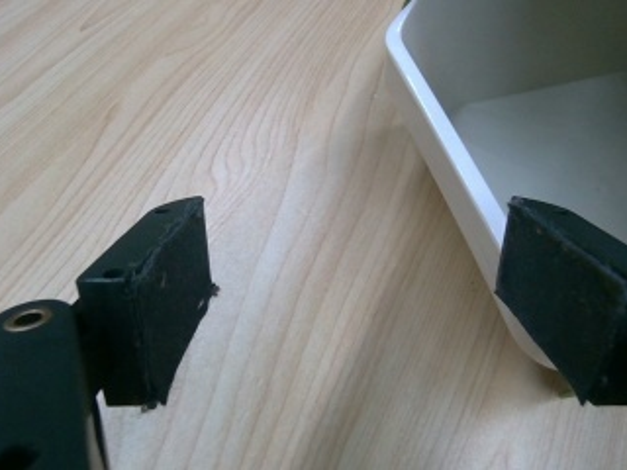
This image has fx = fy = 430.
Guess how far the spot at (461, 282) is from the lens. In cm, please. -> Approx. 17.4 cm.
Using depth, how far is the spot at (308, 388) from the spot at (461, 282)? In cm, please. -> Approx. 7.5 cm.
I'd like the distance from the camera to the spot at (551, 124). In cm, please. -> Approx. 20.5 cm.
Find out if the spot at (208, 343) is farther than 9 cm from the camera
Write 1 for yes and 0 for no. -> 1
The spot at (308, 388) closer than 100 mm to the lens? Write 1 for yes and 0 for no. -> 0
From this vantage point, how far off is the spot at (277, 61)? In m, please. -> Approx. 0.243 m.
